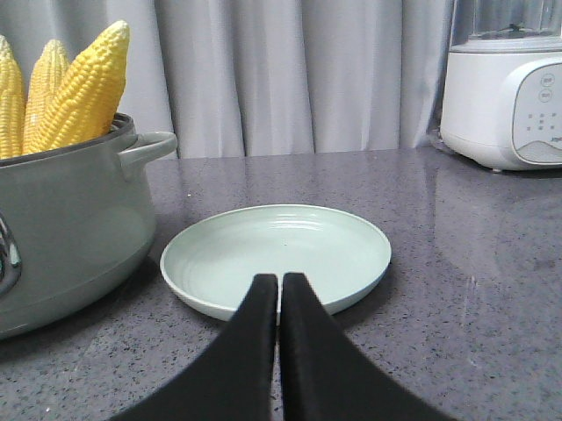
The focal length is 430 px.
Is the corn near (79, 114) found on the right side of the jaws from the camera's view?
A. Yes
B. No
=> B. No
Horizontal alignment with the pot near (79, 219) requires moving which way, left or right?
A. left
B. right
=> A. left
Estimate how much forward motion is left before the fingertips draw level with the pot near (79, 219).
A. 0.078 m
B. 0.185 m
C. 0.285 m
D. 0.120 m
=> B. 0.185 m
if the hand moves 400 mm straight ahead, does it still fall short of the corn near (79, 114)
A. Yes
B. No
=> B. No
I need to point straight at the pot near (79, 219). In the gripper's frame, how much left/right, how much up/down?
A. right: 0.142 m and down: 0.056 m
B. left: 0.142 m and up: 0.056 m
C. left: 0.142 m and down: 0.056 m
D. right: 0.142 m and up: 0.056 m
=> C. left: 0.142 m and down: 0.056 m
